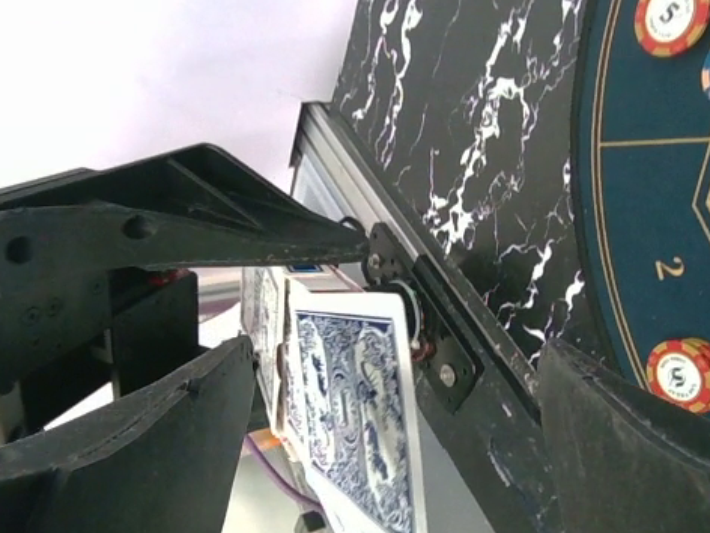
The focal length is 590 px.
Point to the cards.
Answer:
(357, 423)

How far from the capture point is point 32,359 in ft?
0.63

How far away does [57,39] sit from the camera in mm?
572

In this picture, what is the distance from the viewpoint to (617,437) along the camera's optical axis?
0.09 m

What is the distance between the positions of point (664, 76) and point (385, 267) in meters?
0.34

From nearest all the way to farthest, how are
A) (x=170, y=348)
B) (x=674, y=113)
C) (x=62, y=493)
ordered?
(x=62, y=493) < (x=170, y=348) < (x=674, y=113)

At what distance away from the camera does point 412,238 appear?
562 mm

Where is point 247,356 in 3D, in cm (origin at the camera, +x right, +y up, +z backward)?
(-2.6, -2.2, -14.4)

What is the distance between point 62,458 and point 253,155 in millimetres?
711

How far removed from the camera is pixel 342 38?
2.220 ft

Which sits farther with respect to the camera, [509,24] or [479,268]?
[479,268]

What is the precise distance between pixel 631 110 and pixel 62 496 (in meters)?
0.34

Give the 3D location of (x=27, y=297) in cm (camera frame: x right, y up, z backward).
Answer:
(-9.9, -0.9, -18.5)

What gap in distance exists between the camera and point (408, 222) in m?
0.56

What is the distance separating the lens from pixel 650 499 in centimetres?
7.8

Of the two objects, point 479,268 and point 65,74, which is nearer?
point 479,268

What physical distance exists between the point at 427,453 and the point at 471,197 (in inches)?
10.49

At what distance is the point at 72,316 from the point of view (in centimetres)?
19.9
